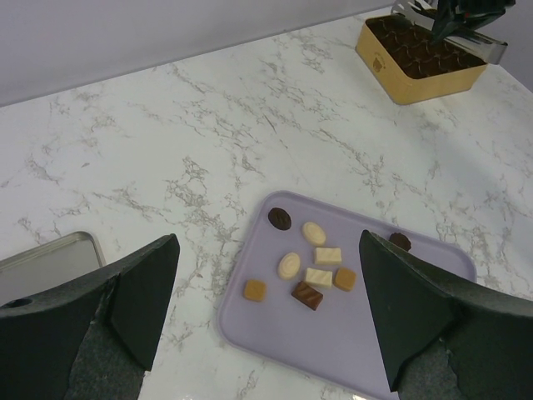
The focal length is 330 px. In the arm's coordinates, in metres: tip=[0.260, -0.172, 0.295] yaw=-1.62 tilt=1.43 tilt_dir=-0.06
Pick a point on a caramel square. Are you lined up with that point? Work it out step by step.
Caramel square: at (256, 287)
Spot straight below the gripper: (257, 339)
Gap right in the picture ~ -0.003 m
Gap up in the picture ~ 0.058 m
Picture right, in the arm's axes = (cos(yaw), sin(yaw)) = (cos(-1.62), sin(-1.62)) = (-0.049, -0.999)
Picture up, in the arm's axes = (-sin(yaw), cos(yaw)) = (0.999, -0.049)
Move = gap right * picture right + gap up * picture up = -0.003 * (-0.049, -0.999) + 0.058 * (0.999, -0.049) = (0.058, 0.000) m
Target = tip + move = (0.260, -0.172) + (0.058, 0.000) = (0.318, -0.172) m
Distance to move = sqrt(0.058**2 + 0.000**2) = 0.058 m
Lined up (within 0.02 m)? 0.058 >= 0.02, so no
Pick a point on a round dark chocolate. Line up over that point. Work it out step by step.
Round dark chocolate: at (278, 217)
Spot straight below the gripper: (257, 339)
Gap right in the picture ~ 0.026 m
Gap up in the picture ~ 0.156 m
Picture right, in the arm's axes = (cos(yaw), sin(yaw)) = (cos(-1.62), sin(-1.62)) = (-0.049, -0.999)
Picture up, in the arm's axes = (-sin(yaw), cos(yaw)) = (0.999, -0.049)
Move = gap right * picture right + gap up * picture up = 0.026 * (-0.049, -0.999) + 0.156 * (0.999, -0.049) = (0.155, -0.034) m
Target = tip + move = (0.260, -0.172) + (0.155, -0.034) = (0.415, -0.206) m
Distance to move = sqrt(0.155**2 + (-0.034)**2) = 0.159 m
Already lined up (within 0.02 m)? 0.159 >= 0.02, so no
